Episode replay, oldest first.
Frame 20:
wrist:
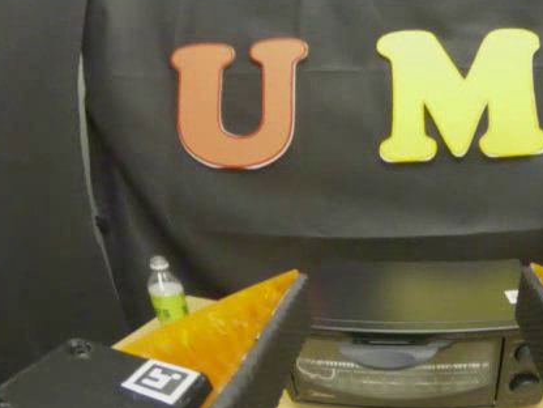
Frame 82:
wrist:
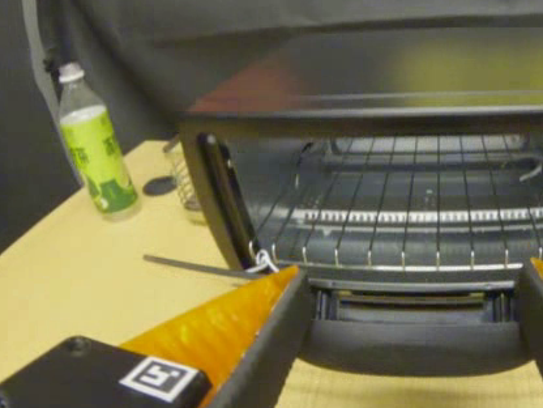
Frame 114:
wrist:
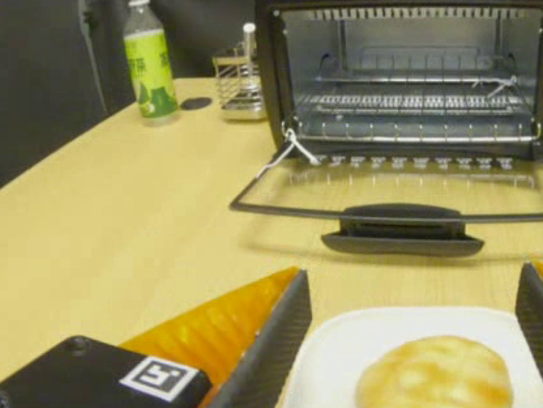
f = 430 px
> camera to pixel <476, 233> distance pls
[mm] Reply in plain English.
Relative to the camera, pixel <476, 233> sits at a depth of 311 millimeters.
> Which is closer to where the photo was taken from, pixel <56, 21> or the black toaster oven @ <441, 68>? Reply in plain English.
In the depth comparison of pixel <56, 21> and the black toaster oven @ <441, 68>, the closer one is the black toaster oven @ <441, 68>.
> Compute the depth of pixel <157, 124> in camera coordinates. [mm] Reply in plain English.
The range from the camera to pixel <157, 124> is 618 millimeters.
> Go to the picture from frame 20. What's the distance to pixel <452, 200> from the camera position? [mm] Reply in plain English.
From where the picture was taken, pixel <452, 200> is about 780 millimeters away.
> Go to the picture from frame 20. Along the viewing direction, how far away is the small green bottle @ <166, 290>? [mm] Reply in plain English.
The small green bottle @ <166, 290> lies at roughly 697 millimeters from the camera.
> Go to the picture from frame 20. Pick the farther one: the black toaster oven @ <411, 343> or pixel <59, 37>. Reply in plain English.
Out of the black toaster oven @ <411, 343> and pixel <59, 37>, the one further from the camera is pixel <59, 37>.
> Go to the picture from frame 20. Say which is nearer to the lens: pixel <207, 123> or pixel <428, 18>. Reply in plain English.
Checking pixel <207, 123> against pixel <428, 18>, the one with less depth is pixel <428, 18>.
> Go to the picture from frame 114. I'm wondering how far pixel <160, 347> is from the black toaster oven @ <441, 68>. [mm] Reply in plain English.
In the real scene, the black toaster oven @ <441, 68> and pixel <160, 347> are separated by 531 millimeters, point to point.
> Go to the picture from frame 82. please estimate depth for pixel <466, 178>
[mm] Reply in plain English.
From where the picture was taken, pixel <466, 178> is about 366 millimeters away.
